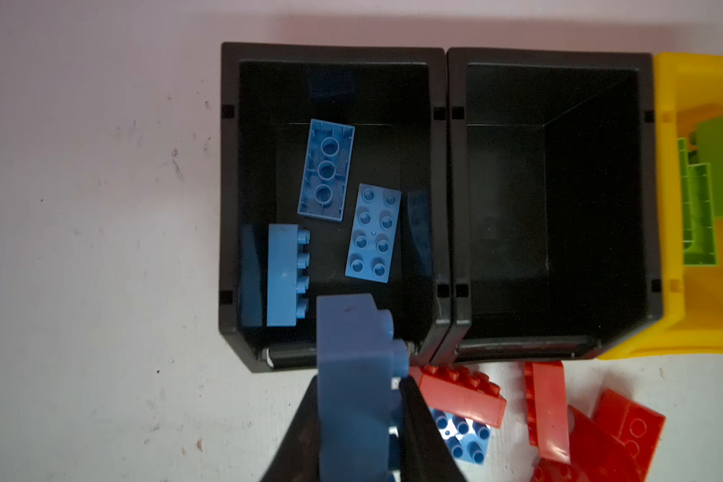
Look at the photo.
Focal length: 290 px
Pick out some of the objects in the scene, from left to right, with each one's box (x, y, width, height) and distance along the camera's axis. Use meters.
black plastic bin: [219, 43, 232, 328]; 0.193 m
red toy brick: [410, 366, 97, 62]; 0.201 m
black plastic bin: [433, 48, 229, 315]; 0.229 m
red toy brick: [524, 362, 46, 102]; 0.206 m
red toy brick: [593, 389, 73, 92]; 0.220 m
green toy brick: [678, 138, 16, 112]; 0.193 m

